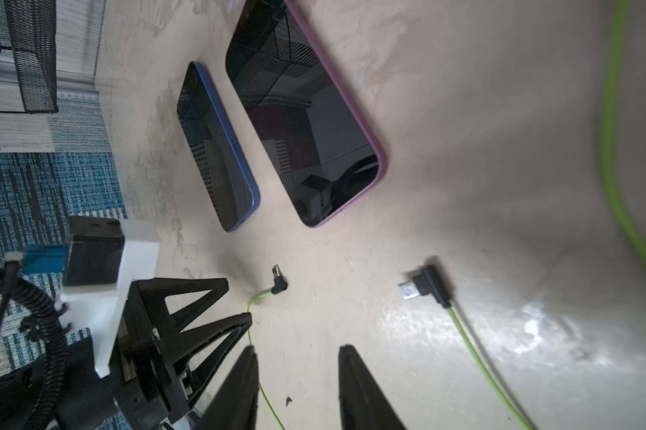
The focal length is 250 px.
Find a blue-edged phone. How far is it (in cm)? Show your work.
Position in the image: (225, 170)
Edge pixels: (185, 75), (244, 220)
Size in the image = √((244 − 185)² + (220 − 75)²) = 157 px
Actual size ≈ 15.4 cm
Distance from the camera = focal length × actual size ÷ size in the image = 250 × 15.4 ÷ 157 = 24.5 cm
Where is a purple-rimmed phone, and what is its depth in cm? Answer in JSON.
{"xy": [321, 144], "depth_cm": 15.7}
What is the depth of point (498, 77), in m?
0.099
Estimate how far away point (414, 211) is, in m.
0.130
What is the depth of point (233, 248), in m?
0.272
